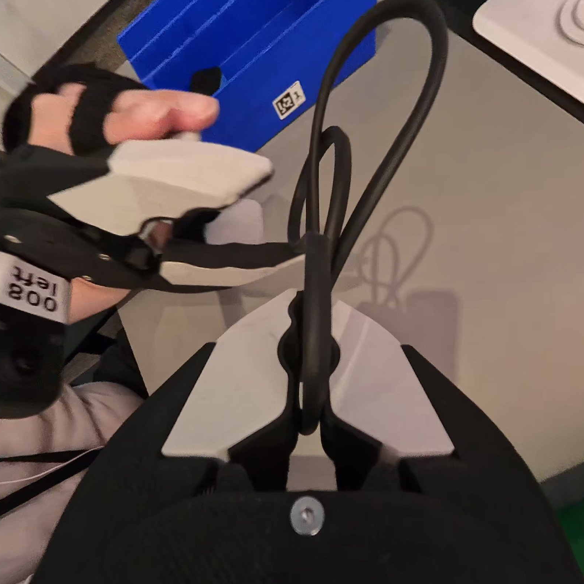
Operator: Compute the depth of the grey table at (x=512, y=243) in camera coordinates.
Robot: 28 cm
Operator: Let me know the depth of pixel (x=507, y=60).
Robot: 33 cm
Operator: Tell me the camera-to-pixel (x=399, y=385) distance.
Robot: 8 cm
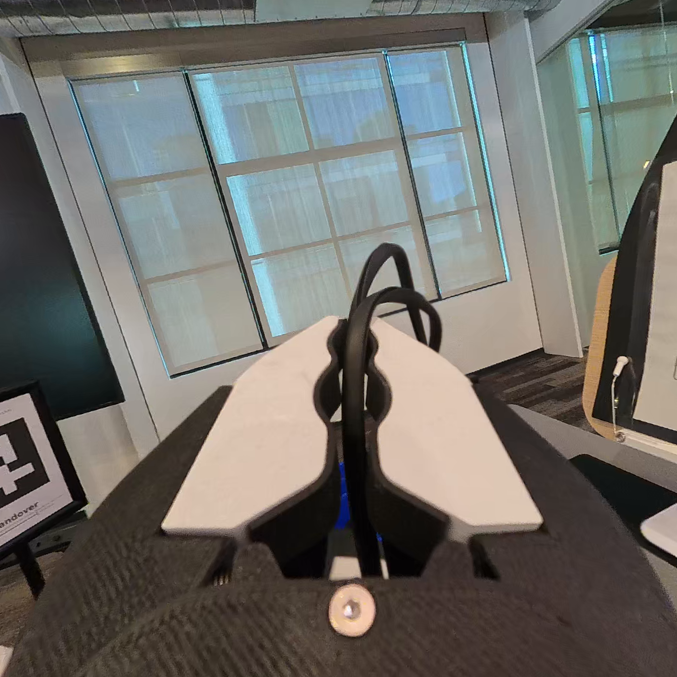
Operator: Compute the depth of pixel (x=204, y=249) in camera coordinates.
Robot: 289 cm
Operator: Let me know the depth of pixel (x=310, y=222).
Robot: 306 cm
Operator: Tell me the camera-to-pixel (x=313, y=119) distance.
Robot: 301 cm
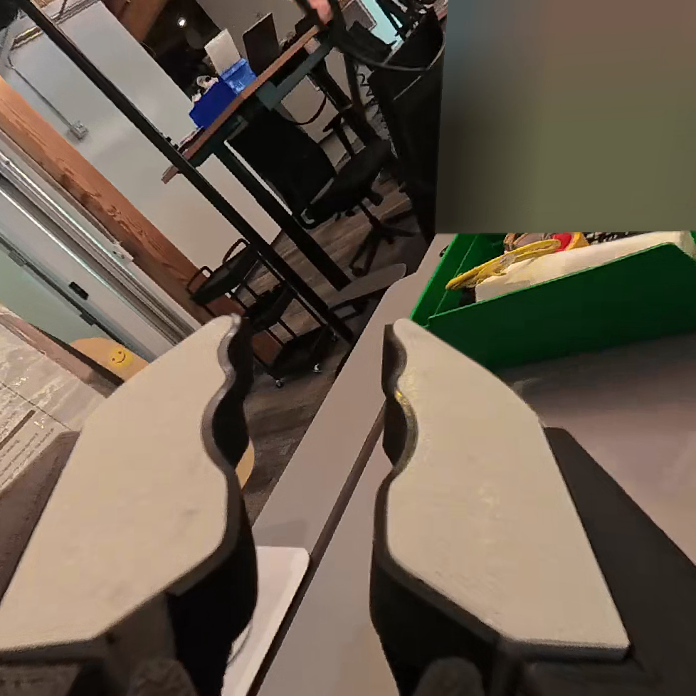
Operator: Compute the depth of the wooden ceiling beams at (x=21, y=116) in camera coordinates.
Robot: 286 cm
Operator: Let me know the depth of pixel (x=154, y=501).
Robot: 8 cm
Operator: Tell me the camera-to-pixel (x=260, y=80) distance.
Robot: 247 cm
